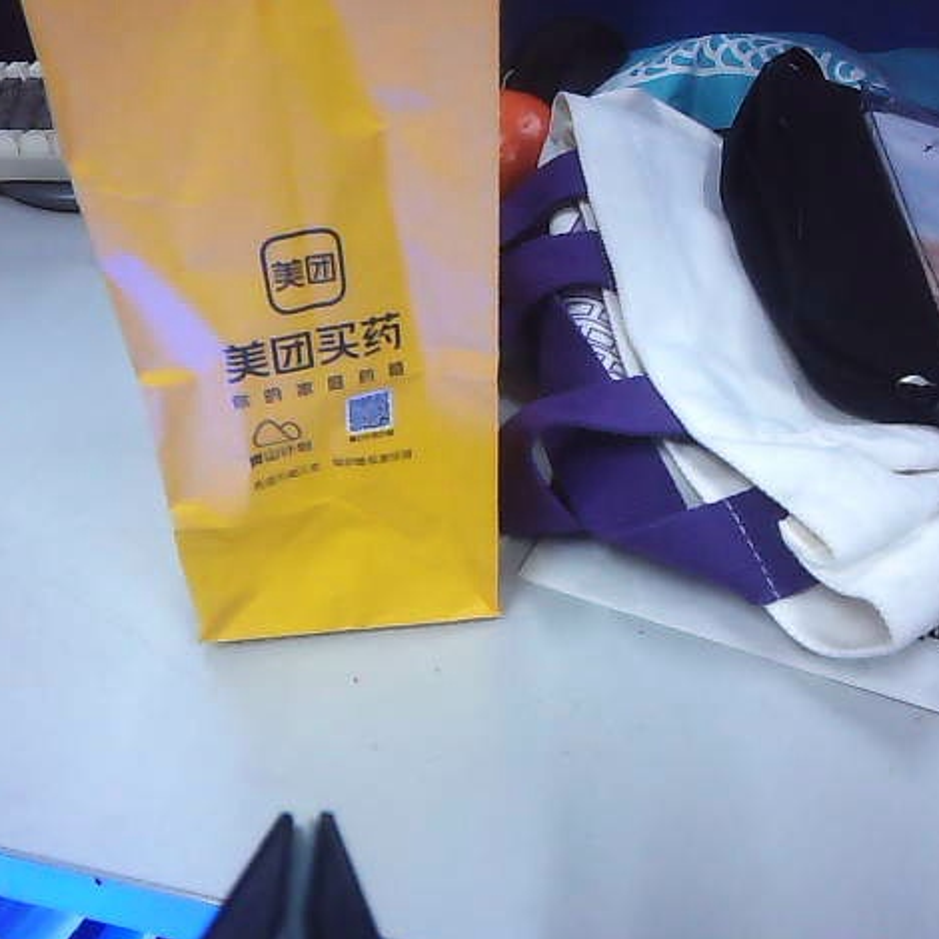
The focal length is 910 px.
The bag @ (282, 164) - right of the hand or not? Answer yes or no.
No.

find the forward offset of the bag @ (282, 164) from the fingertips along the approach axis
143 millimetres.

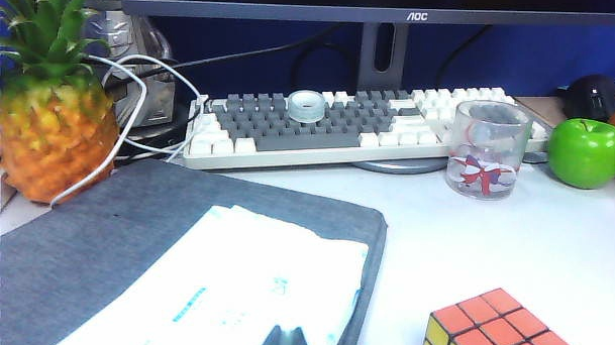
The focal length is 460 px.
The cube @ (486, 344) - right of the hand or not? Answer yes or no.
Yes.

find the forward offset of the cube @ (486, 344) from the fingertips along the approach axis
100 millimetres.

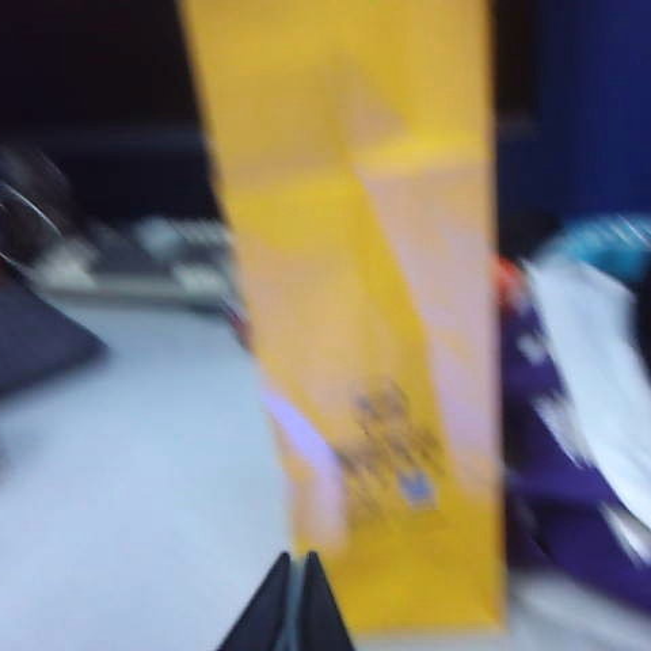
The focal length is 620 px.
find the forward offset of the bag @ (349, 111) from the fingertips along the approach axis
151 millimetres.

